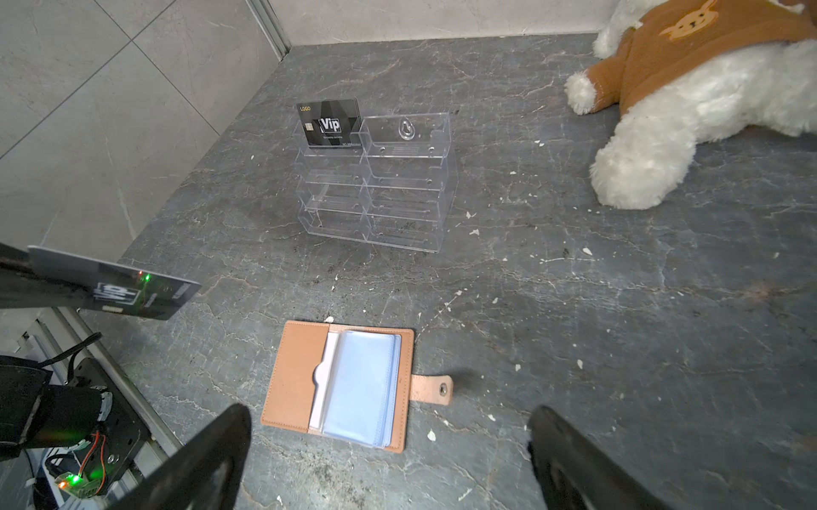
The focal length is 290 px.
[request] Robot self-check: advance 30 centimeters in gripper direction; still short of the white slip at 322,383? (Y/N)
[reply] N
[request] Estimate how much forward motion is left before the fingertips come level with the pale blue sleeves at 362,383. Reply in plain English.
[reply] The pale blue sleeves at 362,383 are 14 centimeters ahead.
[request] Where is the white slip at 322,383 left-right relative to the gripper fingers, and how far? Reply in plain English.
[reply] For the white slip at 322,383: 7 centimeters left.
[request] can u tell if the pale blue sleeves at 362,383 is left or right of gripper
Reply in plain English.
[reply] For the pale blue sleeves at 362,383, it's left.
